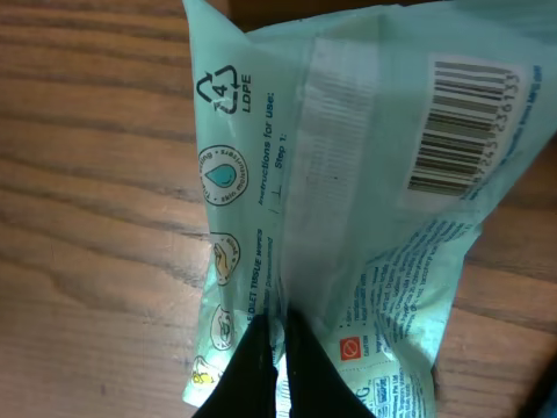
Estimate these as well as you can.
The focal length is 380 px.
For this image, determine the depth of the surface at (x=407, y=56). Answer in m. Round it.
0.08 m.
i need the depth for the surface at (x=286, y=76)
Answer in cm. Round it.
9 cm.
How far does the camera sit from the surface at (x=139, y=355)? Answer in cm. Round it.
13 cm.
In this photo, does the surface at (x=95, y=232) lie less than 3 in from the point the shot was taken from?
No.
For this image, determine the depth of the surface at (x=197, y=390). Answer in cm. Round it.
13 cm.
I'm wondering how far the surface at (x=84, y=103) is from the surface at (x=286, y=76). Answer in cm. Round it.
6 cm.
